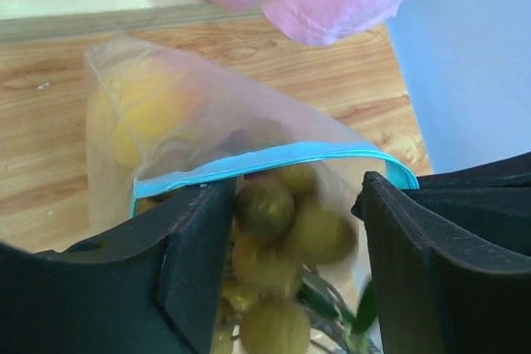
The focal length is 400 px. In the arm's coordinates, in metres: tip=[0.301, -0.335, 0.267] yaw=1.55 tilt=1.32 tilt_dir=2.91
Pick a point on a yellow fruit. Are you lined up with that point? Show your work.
Yellow fruit: at (276, 328)
Where the gripper would land if it went straight down: (283, 180)
Offset right in the image: about 0.006 m
Offset up in the image: about -0.053 m
Image right, in the arm's axes = (cos(yaw), sin(yaw)) = (cos(1.55), sin(1.55)) = (0.021, 1.000)
Image up, in the arm's axes = (-sin(yaw), cos(yaw)) = (-1.000, 0.021)
Move = offset right * image right + offset up * image up = 0.006 * (0.021, 1.000) + (-0.053) * (-1.000, 0.021) = (0.053, 0.005) m
Target = tip + move = (0.301, -0.335) + (0.053, 0.005) = (0.354, -0.330) m
Length of the move = sqrt(0.053^2 + 0.005^2) = 0.053 m
Lined up (within 0.02 m)? 0.053 >= 0.02, so no
